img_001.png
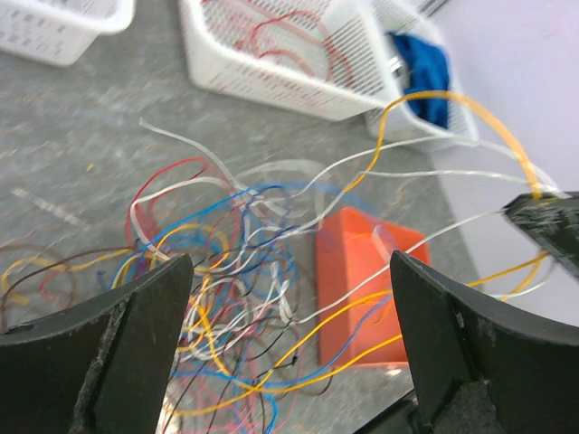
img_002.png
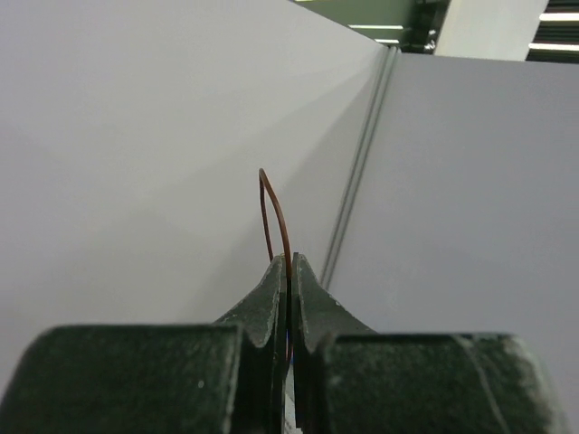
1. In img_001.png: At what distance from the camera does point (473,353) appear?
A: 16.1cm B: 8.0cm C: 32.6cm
B: 8.0cm
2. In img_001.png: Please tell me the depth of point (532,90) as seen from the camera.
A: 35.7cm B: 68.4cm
B: 68.4cm
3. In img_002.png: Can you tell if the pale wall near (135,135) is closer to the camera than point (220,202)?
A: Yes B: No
A: Yes
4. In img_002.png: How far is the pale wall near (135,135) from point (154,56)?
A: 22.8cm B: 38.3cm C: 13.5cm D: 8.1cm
C: 13.5cm
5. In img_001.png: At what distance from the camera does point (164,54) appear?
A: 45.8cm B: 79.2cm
A: 45.8cm
